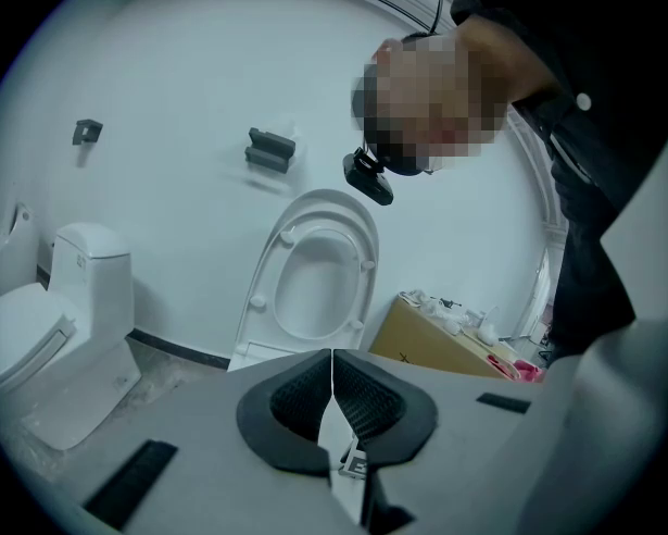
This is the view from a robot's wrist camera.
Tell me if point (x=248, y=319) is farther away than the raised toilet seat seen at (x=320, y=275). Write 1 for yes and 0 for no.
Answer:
0
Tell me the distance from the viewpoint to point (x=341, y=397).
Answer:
Roughly 9.1cm.
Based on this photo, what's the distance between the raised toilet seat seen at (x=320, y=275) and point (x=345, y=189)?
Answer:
Straight line: 40.7cm.
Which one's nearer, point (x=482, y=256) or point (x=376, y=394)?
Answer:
It's point (x=376, y=394).
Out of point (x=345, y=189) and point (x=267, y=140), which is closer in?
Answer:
Pretty sure it's point (x=267, y=140).
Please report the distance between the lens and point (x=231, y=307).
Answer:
Looks like 68.7cm.
